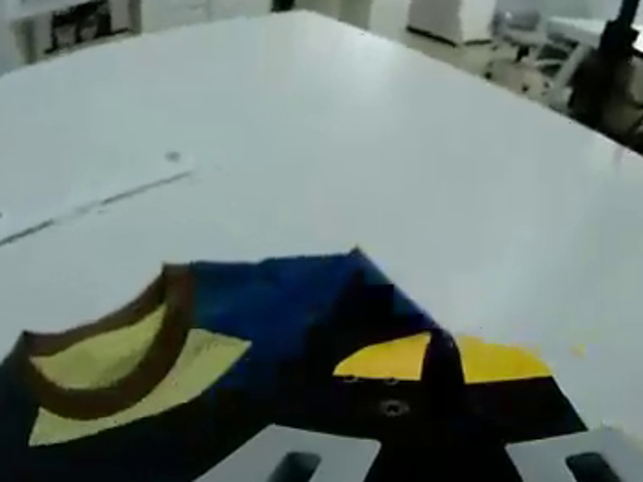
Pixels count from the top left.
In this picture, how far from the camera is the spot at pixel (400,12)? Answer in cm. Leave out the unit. 261.5
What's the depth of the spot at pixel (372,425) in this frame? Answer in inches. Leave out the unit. 3.1
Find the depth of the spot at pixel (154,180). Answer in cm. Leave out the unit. 32.5
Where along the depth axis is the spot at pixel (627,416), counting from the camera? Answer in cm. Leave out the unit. 15.6
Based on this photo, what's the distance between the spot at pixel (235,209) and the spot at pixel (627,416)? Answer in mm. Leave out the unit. 297
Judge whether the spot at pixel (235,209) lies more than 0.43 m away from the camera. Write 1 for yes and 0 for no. 0
